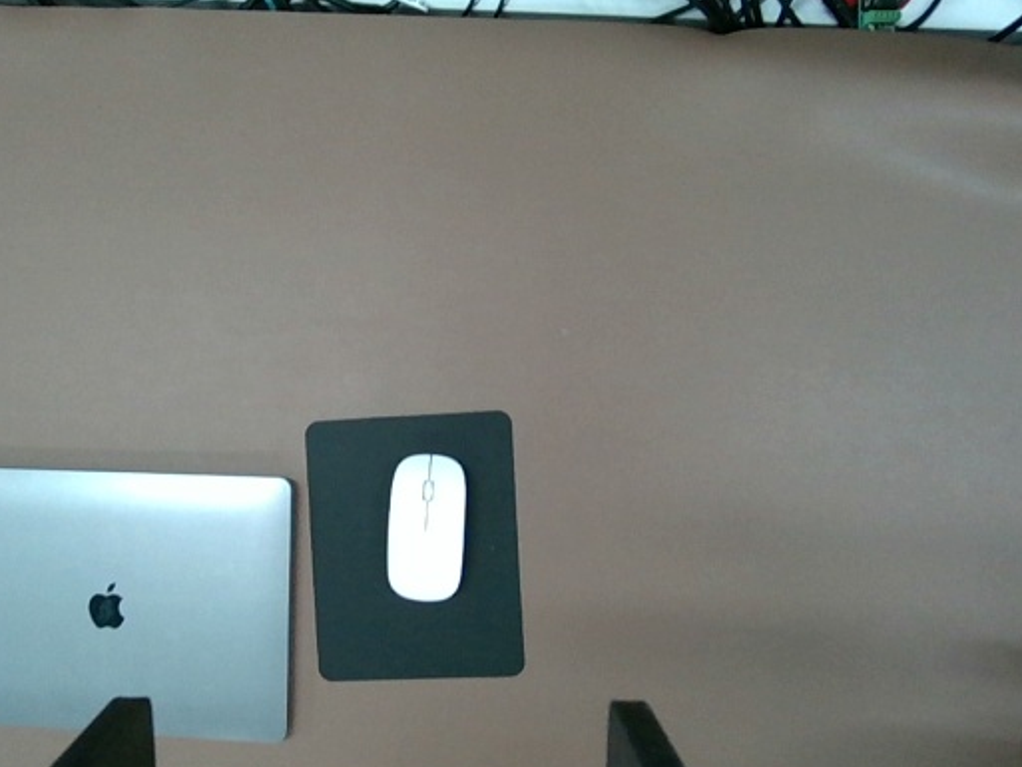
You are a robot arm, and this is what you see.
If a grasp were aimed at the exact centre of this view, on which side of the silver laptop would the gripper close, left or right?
right
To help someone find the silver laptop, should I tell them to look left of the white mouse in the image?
yes
